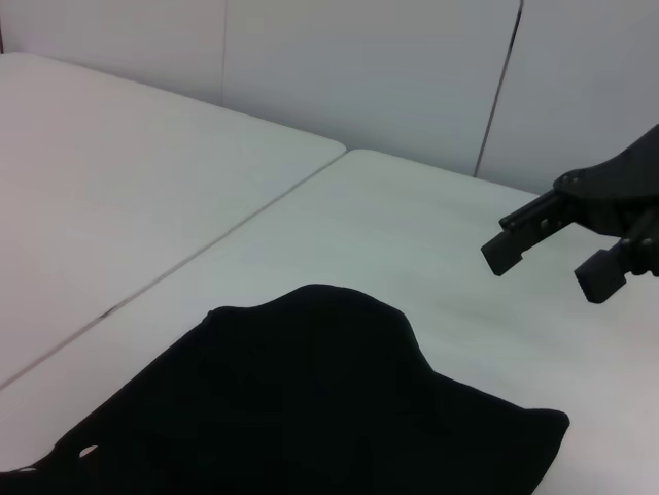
From where this photo was taken, how far away is the point at x=654, y=390, in millimeters? -> 458 mm
Guess how far the point at x=567, y=52 is from the lens. Answer in millimeters. -> 717 mm
Give the 3D distance separating the point at x=617, y=47 and the point at x=155, y=309. Answer in millimeters. -> 570 mm
Between the point at x=654, y=390 and the point at x=218, y=424, what's the distance, in millimeters? -> 314 mm
Give the 3D distance separating the point at x=123, y=424 and the point at x=296, y=285. Answer in millimeters. -> 200 mm
what's the gap in depth from the point at x=218, y=424 to the point at x=155, y=309
Answer in millimeters. -> 99 mm
Estimate the camera's range to the point at x=123, y=424. Answer in millimeters. -> 358 mm
Which is further into the scene, the point at x=617, y=47 or the point at x=296, y=285? -> the point at x=617, y=47
